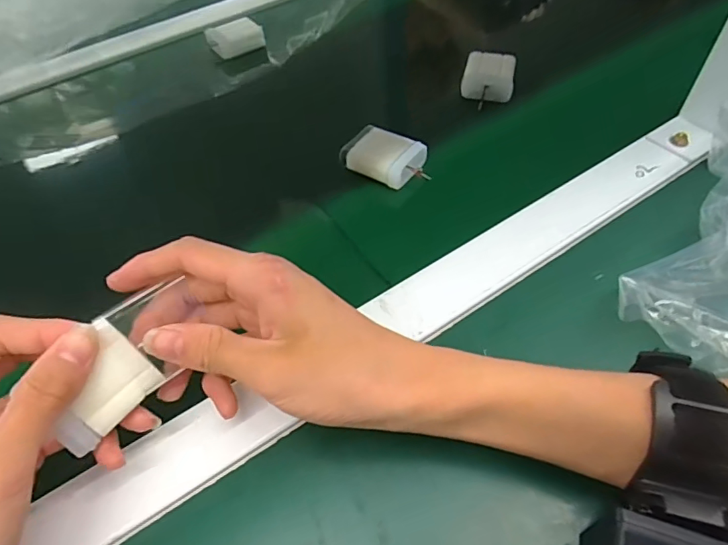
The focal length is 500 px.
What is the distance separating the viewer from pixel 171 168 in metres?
0.976

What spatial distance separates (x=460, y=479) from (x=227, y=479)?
0.113 m

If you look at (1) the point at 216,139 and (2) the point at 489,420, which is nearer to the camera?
(2) the point at 489,420

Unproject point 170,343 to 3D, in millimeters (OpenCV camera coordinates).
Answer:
(-87, 32, 223)

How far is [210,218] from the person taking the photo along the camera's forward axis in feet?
3.418

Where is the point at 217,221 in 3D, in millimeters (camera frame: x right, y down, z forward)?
(-311, -108, 1055)

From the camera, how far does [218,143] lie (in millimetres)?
990

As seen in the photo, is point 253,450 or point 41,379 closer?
point 41,379

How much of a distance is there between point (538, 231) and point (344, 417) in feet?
0.626

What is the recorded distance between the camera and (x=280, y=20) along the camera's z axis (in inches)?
25.87

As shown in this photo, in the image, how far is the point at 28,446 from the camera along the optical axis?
7.37 inches

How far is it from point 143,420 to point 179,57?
539mm

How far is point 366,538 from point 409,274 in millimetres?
152

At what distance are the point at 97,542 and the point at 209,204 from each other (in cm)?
87.0

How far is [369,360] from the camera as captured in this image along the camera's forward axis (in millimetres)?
214

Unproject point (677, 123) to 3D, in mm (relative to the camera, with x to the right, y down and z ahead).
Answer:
(239, -114, 379)

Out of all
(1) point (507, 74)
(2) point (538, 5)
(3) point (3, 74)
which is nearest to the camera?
(1) point (507, 74)

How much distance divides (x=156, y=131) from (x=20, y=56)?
0.457m

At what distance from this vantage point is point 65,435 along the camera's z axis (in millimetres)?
214

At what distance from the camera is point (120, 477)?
249 mm

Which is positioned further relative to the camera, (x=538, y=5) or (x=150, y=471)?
(x=538, y=5)

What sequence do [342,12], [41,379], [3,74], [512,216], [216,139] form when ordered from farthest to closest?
[216,139] → [342,12] → [3,74] → [512,216] → [41,379]

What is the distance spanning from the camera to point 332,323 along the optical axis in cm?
21.7
